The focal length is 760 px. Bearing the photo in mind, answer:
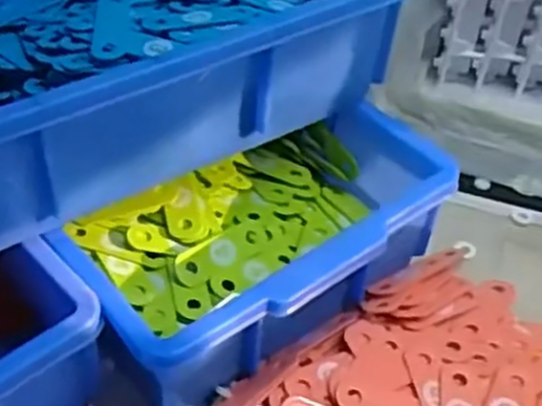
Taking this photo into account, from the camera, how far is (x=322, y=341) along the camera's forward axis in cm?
50.3

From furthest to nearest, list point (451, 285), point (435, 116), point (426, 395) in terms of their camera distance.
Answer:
point (435, 116)
point (451, 285)
point (426, 395)

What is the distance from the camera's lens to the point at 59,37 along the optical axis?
0.51 metres

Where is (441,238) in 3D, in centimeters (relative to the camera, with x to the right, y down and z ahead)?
(12.7, 2.7, 60.0)

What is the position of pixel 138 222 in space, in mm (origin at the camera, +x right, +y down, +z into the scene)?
(-91, 13, 514)

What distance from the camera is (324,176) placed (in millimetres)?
594

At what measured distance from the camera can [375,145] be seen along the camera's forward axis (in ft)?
1.82

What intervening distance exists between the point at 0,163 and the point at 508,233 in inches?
15.23

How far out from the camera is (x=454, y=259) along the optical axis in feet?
1.88

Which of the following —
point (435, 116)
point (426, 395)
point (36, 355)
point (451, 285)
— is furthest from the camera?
point (435, 116)

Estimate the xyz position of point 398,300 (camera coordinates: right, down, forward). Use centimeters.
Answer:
(8.4, 6.6, 52.4)

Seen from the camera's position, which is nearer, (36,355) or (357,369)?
(36,355)

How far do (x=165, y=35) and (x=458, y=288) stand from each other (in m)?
0.27

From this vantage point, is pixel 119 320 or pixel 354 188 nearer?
pixel 119 320

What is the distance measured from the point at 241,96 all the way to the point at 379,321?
17.6cm

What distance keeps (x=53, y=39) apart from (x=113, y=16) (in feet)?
0.15

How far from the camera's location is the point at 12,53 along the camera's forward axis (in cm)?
52.1

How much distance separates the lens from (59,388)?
0.44 metres

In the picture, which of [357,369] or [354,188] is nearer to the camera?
[357,369]

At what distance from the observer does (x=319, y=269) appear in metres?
0.45

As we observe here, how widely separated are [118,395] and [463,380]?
0.22 meters

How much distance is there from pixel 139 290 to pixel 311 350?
0.12m

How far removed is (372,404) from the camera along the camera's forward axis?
1.540ft
